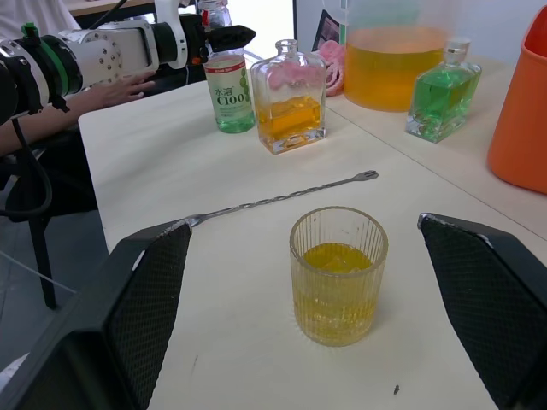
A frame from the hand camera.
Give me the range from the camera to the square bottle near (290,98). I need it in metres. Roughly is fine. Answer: 0.45 m
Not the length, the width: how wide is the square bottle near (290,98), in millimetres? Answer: 100 mm
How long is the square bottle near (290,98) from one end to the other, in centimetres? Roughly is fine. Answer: 15 cm
